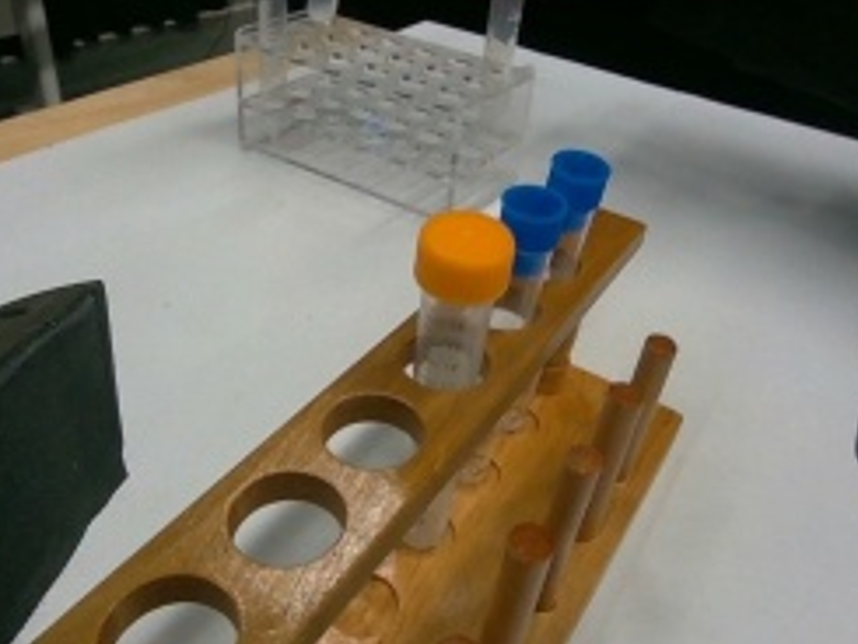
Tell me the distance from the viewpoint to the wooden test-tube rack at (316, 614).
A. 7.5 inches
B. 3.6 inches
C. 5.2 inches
C
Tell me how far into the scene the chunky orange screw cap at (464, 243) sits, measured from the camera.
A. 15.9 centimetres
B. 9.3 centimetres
A
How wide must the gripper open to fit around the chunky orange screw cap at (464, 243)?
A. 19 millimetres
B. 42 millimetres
A
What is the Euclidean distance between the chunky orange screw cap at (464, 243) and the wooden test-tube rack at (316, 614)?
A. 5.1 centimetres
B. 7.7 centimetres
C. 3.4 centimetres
B
